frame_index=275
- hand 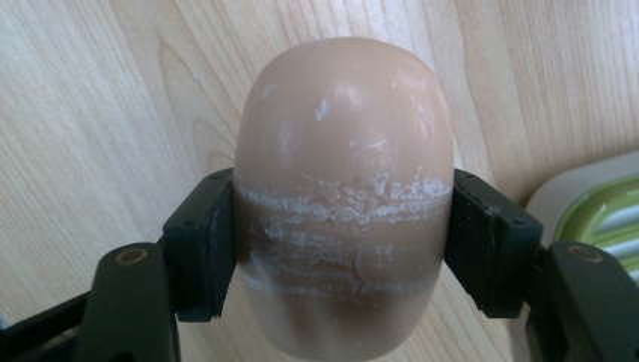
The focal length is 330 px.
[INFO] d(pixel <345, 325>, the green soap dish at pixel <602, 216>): 4.1 inches.
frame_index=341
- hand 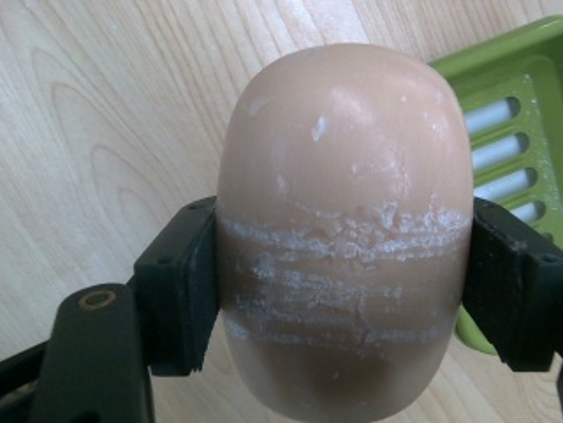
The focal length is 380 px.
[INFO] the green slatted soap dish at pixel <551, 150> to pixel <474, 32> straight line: 2.6 inches.
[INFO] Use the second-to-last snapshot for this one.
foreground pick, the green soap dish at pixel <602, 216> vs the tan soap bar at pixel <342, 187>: The tan soap bar.
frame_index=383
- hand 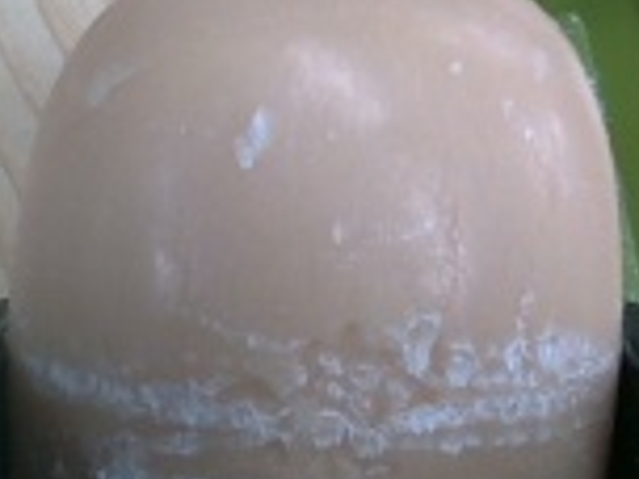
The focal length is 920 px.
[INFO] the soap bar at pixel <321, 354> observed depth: 2.9 inches.
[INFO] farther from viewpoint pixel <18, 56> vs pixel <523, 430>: Pixel <18, 56>.
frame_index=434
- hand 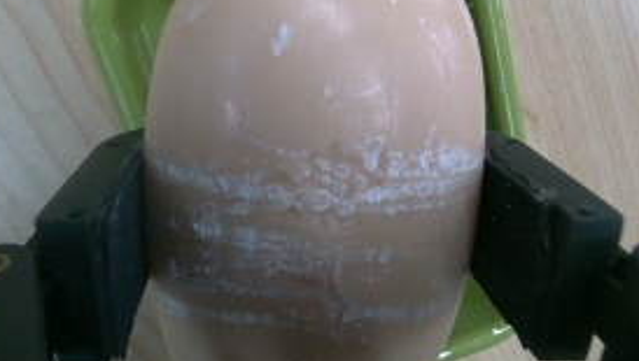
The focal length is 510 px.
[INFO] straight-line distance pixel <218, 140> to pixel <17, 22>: 3.7 inches.
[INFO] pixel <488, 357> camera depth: 7.7 inches.
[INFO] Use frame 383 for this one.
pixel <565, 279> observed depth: 3.1 inches.
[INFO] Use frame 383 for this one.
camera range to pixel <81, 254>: 3.0 inches.
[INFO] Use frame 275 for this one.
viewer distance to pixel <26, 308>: 6.0 inches.
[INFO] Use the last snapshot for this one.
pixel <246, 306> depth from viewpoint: 3.2 inches.
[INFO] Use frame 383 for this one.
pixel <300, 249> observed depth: 2.8 inches.
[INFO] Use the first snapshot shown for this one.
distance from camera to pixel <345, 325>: 3.3 inches.
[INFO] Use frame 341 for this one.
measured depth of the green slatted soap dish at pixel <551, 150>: 6.7 inches.
